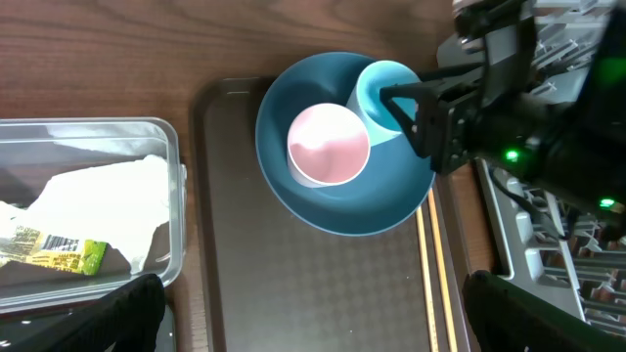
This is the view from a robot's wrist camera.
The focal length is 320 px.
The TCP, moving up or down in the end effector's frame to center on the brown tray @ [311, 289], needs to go 7 inches down.
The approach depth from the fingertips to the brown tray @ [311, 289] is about 7 inches.
